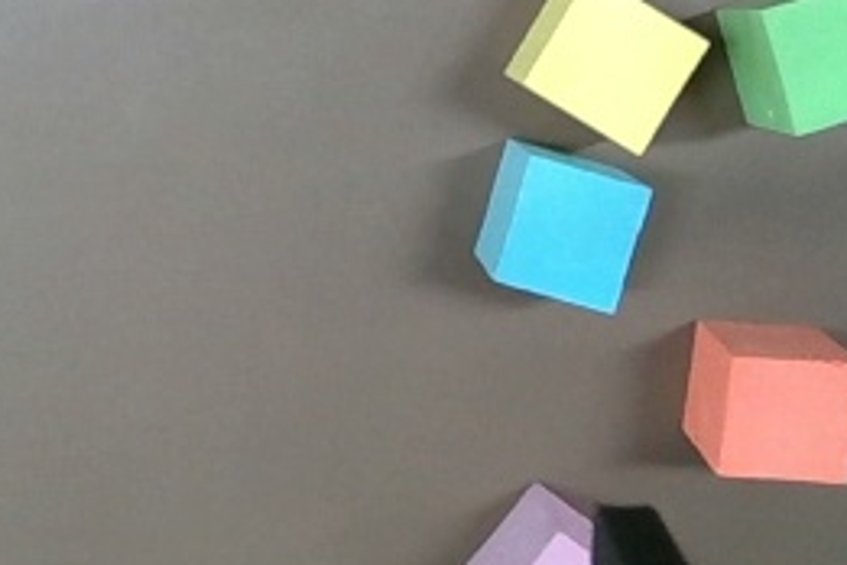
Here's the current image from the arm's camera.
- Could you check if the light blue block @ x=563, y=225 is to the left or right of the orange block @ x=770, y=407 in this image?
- Left
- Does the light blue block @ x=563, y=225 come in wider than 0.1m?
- No
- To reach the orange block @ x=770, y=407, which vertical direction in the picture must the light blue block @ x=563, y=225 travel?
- Down
